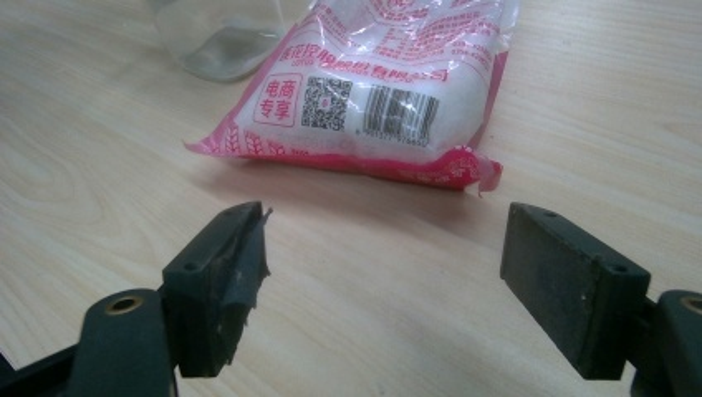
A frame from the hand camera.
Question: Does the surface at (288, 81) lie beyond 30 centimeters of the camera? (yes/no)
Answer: No

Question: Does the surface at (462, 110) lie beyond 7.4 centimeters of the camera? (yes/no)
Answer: Yes

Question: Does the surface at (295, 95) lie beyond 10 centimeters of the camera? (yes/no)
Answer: Yes

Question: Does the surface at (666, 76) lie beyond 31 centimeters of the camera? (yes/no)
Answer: No

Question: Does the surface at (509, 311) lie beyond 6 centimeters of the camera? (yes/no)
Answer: Yes

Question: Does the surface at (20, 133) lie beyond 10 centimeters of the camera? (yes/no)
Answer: Yes

